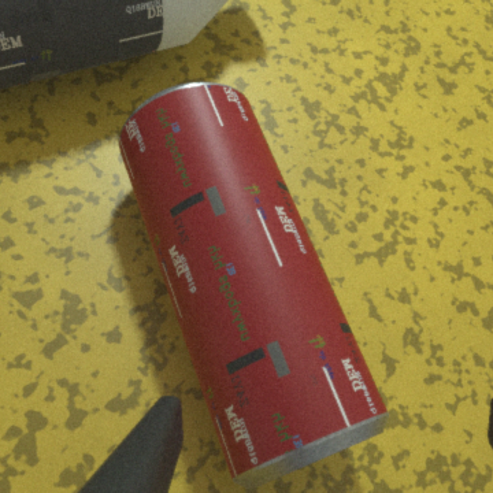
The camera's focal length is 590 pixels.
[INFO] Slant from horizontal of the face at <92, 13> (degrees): 65
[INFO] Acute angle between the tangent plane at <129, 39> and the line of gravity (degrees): 2
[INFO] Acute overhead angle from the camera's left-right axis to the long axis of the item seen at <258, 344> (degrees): 69
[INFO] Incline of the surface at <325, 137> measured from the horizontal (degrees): 0
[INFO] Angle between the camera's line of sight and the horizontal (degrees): 61
